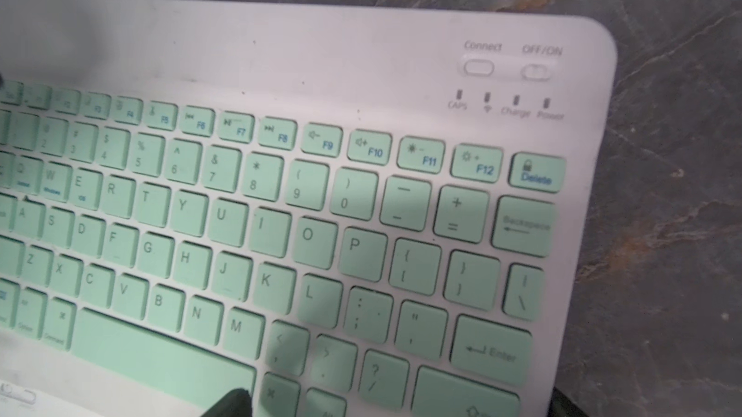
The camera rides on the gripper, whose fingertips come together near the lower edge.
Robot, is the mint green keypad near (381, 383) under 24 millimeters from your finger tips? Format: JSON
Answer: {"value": true}
